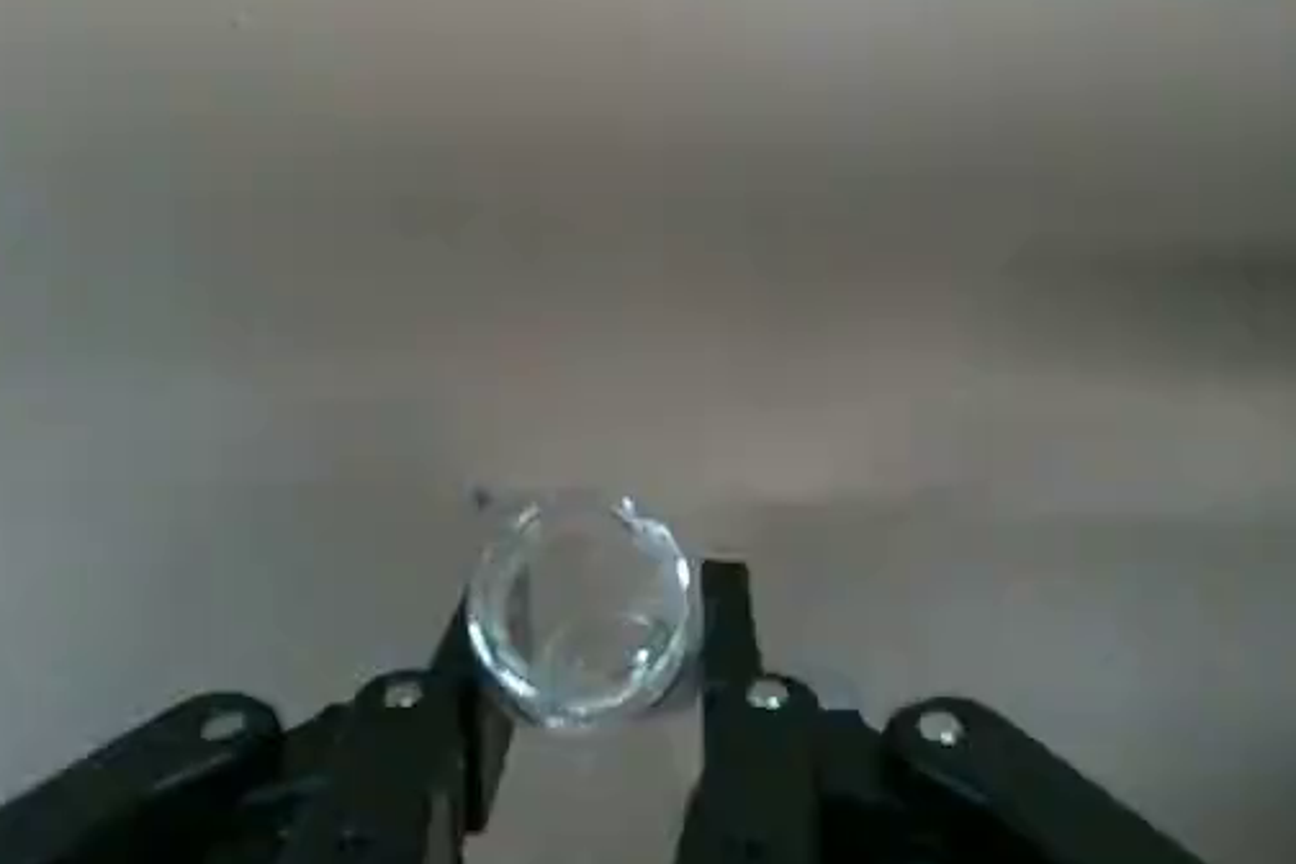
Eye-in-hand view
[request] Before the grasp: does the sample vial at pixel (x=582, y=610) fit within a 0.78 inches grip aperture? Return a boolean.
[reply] false
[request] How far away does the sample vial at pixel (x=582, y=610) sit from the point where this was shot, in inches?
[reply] 5
